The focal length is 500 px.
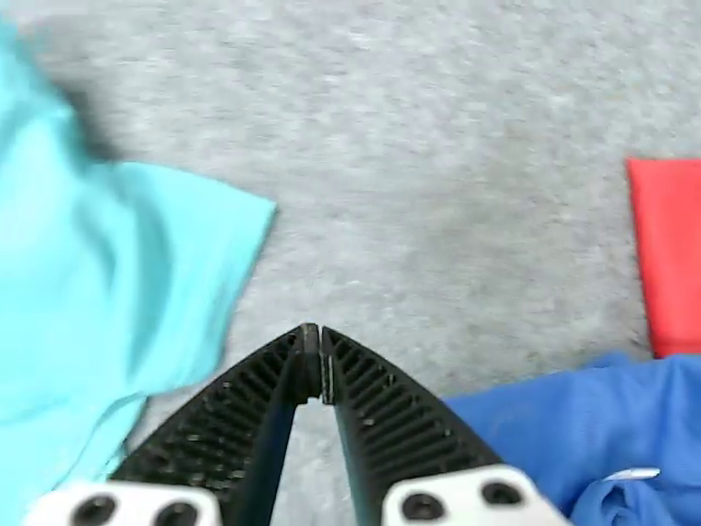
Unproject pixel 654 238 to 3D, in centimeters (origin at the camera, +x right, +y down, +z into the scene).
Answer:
(16.6, -1.0, 26.2)

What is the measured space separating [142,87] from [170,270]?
11.1cm

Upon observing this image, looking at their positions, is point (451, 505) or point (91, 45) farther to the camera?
point (91, 45)

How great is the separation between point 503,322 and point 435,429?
197mm

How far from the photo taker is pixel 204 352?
0.856 feet

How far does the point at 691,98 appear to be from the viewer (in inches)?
11.85

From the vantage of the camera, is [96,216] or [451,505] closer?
[451,505]

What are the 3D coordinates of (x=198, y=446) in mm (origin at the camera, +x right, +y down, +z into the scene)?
(-24, 33, 87)

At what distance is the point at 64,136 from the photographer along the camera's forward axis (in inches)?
10.31

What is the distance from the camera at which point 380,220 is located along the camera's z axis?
0.916 ft

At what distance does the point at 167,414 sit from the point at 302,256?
0.108m

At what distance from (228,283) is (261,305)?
0.83 inches

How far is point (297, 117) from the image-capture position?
0.947ft

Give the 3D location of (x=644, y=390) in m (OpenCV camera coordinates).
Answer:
(0.151, 0.066, 0.246)

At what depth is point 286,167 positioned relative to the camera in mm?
283

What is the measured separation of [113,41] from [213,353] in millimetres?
192

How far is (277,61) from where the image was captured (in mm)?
294

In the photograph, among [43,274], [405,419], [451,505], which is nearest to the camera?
[451,505]

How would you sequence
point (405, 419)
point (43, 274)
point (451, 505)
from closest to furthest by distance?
point (451, 505) < point (405, 419) < point (43, 274)

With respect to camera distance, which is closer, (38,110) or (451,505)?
(451,505)

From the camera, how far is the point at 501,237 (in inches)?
11.03

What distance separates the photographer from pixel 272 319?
10.55 inches

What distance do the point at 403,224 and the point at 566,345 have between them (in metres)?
0.110
